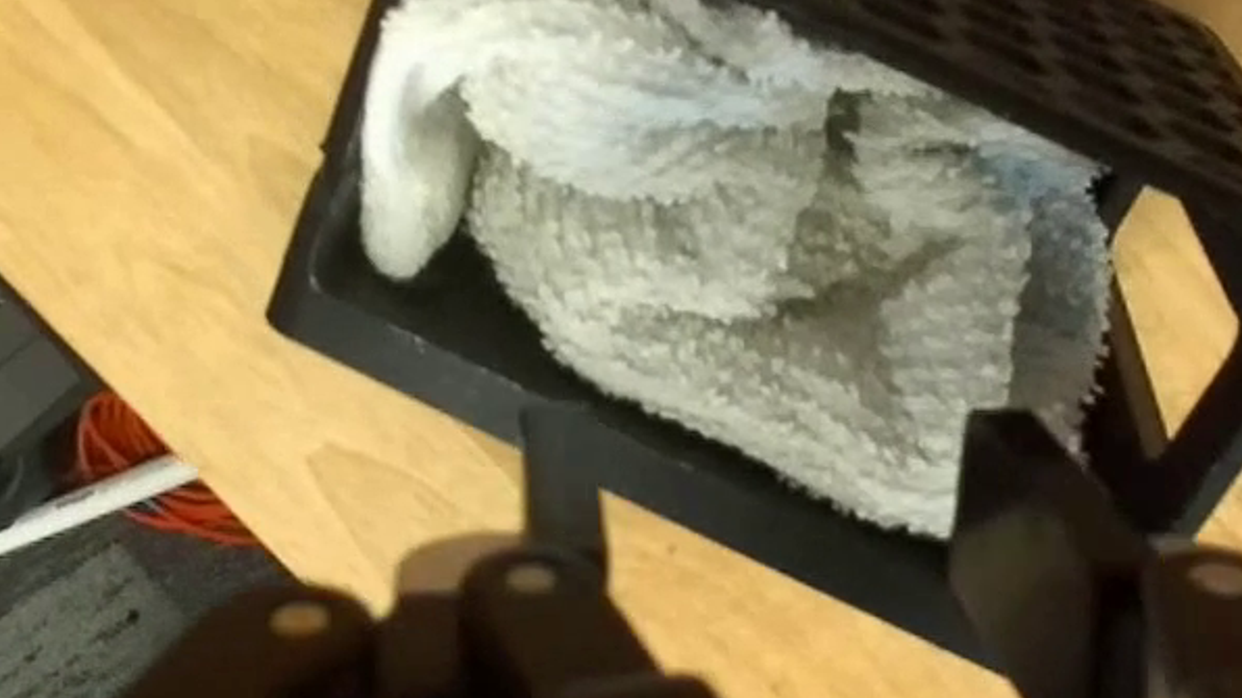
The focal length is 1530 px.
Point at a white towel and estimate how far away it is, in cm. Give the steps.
Pixel: (799, 248)
Edge pixels: (644, 407), (819, 47)
Apparent size = sqrt((819 - 644)^2 + (407 - 47)^2) = 400 px
True size: about 5.9 cm
Depth = focal length * true size / apparent size = 1530 * 5.9 / 400 = 22.6 cm
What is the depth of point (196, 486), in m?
1.52
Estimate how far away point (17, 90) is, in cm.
38.3
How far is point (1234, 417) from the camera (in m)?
0.21
